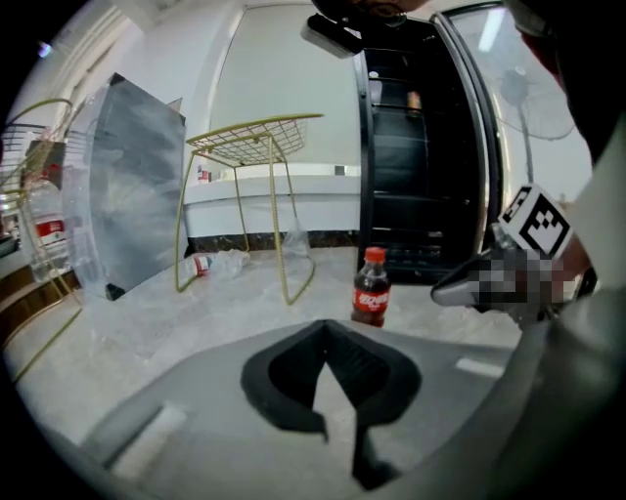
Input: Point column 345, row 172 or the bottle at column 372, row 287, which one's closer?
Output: The bottle at column 372, row 287
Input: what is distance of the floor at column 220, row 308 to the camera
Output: 30.4 cm
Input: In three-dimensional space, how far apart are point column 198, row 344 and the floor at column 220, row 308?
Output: 11.3 cm
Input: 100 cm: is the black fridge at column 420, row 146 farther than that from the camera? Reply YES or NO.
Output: NO
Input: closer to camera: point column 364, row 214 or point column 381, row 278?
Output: Point column 381, row 278
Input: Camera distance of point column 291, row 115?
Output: 30.6 cm
